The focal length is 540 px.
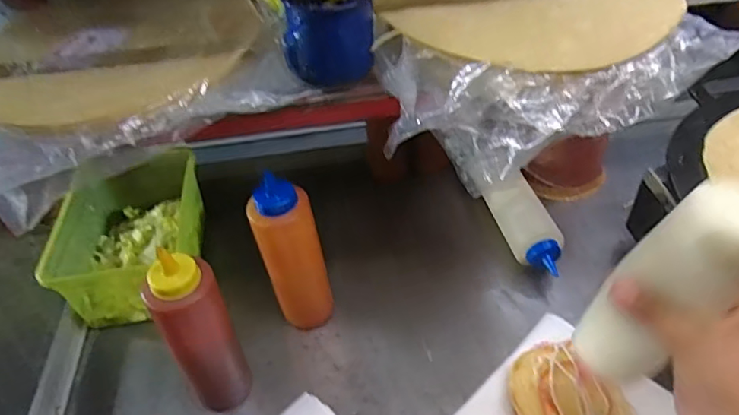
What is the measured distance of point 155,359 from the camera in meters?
0.612

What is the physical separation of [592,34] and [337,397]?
42.1 cm

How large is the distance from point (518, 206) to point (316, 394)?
32.8cm

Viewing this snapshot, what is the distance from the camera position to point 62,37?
0.510 meters

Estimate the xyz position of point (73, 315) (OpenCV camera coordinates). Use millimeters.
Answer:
(-343, 125, 621)

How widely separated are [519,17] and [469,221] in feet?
1.184

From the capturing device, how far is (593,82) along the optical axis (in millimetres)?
400

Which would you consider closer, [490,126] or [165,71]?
[490,126]

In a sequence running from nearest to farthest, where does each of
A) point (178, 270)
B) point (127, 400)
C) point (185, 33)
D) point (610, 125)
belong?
1. point (610, 125)
2. point (178, 270)
3. point (185, 33)
4. point (127, 400)

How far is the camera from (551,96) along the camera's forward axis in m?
0.393

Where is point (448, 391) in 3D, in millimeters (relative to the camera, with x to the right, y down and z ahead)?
(81, 190, 556)

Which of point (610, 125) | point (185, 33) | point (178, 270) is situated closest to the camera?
point (610, 125)

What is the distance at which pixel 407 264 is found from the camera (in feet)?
2.293

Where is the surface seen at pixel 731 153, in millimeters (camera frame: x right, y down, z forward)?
(373, -56, 553)

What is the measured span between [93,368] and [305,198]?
32.9cm

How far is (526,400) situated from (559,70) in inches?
12.09

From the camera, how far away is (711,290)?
345 mm

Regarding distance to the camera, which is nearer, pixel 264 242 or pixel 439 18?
pixel 439 18

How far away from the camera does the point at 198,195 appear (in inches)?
28.90

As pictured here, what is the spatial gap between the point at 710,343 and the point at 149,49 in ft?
1.617

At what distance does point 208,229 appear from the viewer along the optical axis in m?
0.747

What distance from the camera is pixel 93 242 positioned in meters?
0.699
